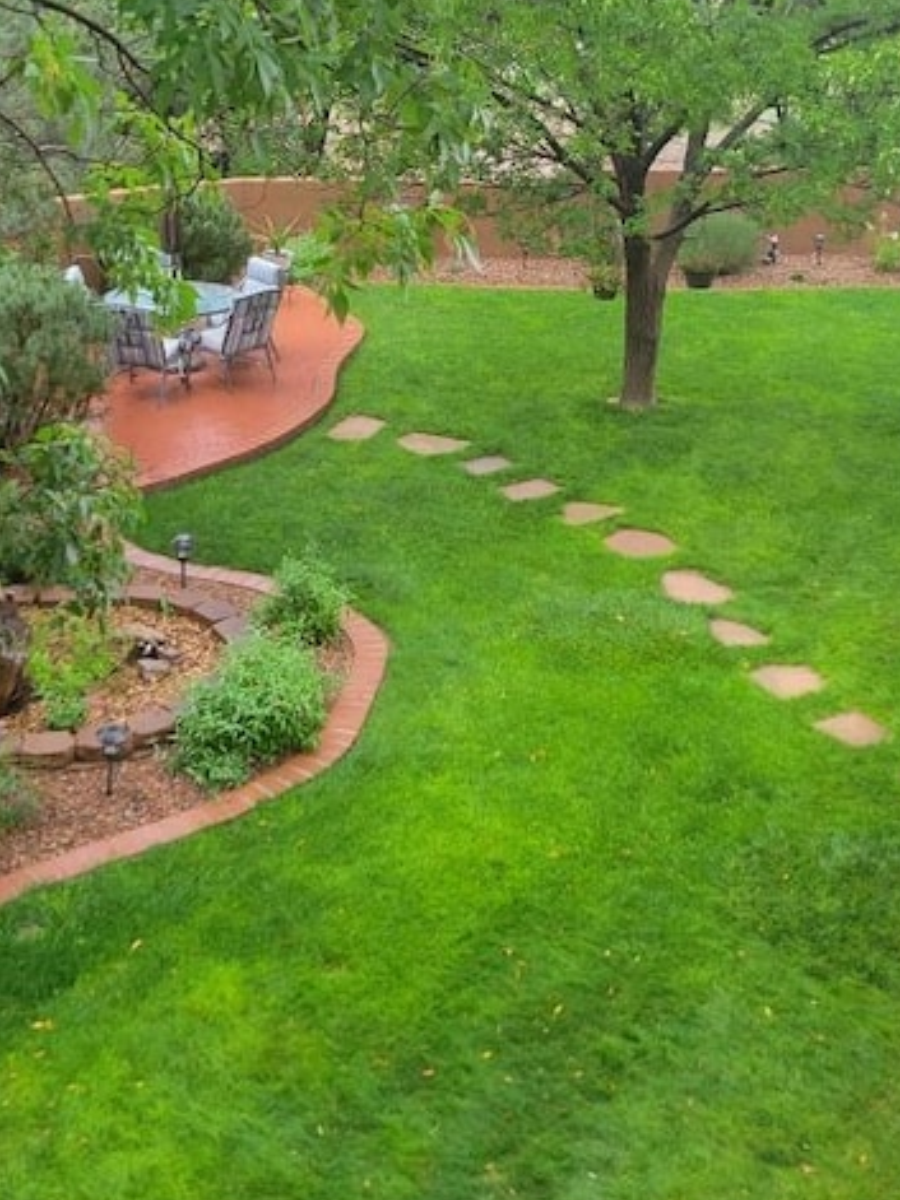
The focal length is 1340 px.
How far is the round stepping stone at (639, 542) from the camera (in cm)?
795.7
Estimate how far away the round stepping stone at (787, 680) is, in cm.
641.8
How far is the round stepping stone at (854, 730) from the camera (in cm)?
600.4
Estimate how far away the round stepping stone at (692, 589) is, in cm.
738.7
